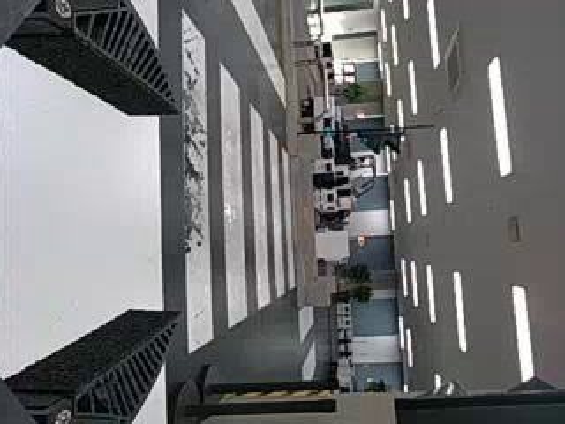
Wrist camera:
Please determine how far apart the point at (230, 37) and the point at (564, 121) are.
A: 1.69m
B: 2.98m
B

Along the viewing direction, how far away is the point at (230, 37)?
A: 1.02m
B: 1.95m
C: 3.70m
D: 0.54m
C

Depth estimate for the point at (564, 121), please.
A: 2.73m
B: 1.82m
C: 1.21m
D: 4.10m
A

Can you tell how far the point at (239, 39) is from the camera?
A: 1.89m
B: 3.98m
B

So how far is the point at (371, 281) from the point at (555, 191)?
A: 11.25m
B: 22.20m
A

